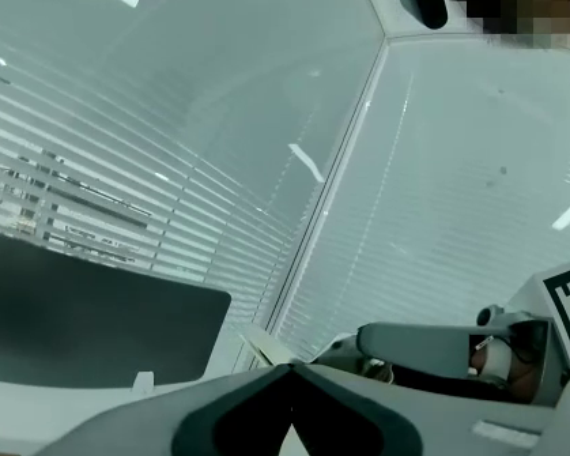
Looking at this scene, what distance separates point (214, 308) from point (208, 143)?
34.0cm

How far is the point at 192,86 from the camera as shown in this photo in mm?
340

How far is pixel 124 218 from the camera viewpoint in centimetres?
29.7

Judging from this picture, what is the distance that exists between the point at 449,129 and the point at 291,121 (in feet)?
1.607

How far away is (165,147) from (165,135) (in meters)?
0.021

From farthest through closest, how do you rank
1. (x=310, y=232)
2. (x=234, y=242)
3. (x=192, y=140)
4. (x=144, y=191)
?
(x=310, y=232)
(x=234, y=242)
(x=192, y=140)
(x=144, y=191)

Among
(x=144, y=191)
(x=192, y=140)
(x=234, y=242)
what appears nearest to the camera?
(x=144, y=191)

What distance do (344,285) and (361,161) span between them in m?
0.419

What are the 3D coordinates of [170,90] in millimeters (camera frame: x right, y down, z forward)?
(-198, -247, 314)

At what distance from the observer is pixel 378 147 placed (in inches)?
25.76

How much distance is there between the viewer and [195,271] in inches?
16.04

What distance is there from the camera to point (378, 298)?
1.578 feet

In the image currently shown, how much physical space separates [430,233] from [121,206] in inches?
26.15

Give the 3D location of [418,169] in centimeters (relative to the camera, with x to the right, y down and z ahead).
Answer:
(38.8, -18.5, 54.6)

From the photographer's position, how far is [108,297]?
0.256 meters

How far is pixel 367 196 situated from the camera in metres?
0.612

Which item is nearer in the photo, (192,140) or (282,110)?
(192,140)

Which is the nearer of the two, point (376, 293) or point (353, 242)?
point (376, 293)

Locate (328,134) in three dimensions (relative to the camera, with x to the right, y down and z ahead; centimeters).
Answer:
(13.8, -30.9, 65.2)

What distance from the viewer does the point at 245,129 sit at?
442 mm

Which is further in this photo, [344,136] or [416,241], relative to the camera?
[344,136]

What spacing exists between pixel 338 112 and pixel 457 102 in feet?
1.373

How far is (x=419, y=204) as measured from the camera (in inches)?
20.04
